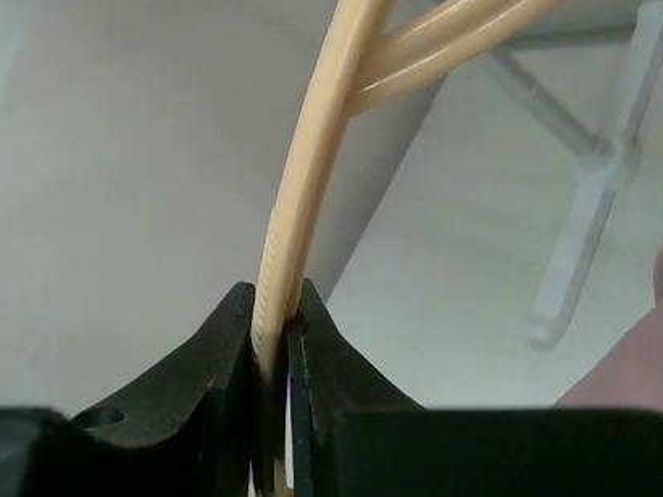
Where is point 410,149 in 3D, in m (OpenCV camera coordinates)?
(0.113, -0.144, 0.921)

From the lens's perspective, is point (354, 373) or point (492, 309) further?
point (492, 309)

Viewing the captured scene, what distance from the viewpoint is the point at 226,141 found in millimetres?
835

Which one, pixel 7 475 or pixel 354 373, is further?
pixel 354 373

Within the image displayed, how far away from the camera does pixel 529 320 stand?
0.609 meters

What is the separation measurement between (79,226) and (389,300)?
399 millimetres

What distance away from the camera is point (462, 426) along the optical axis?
0.034 metres

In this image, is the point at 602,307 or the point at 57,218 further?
the point at 57,218

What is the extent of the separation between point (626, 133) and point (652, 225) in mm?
99

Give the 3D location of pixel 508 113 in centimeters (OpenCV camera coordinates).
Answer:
(21.7, -16.6, 78.5)

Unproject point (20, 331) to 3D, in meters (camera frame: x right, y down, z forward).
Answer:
(-0.392, 0.105, 0.788)

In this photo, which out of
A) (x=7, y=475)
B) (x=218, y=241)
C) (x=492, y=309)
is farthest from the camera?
(x=218, y=241)

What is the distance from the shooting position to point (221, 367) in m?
0.094

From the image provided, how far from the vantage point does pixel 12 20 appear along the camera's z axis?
68.9cm

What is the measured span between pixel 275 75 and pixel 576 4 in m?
0.375

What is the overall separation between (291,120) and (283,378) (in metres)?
0.802

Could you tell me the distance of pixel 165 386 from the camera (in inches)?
3.37

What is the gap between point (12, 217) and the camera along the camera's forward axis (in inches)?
29.37

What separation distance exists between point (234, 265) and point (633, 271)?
51.2cm

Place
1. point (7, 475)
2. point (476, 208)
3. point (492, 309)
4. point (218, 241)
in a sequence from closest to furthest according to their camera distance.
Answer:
point (7, 475), point (492, 309), point (476, 208), point (218, 241)

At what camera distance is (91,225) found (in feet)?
2.592

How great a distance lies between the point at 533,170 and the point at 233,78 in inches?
15.35

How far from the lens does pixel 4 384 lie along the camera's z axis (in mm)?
799
